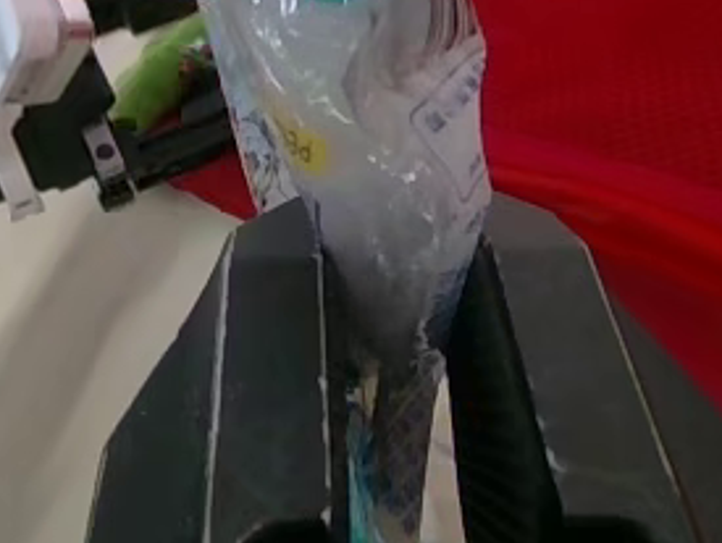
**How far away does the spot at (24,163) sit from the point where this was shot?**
Its depth is about 0.329 m.

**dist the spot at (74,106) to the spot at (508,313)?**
About 0.285 m.

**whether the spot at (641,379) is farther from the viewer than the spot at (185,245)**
Nope.

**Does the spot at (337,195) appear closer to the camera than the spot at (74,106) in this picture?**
Yep.

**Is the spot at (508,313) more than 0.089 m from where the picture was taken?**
Nope.

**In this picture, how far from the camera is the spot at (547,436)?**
Close to 0.064 m.

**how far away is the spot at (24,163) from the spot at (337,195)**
It's about 0.279 m.

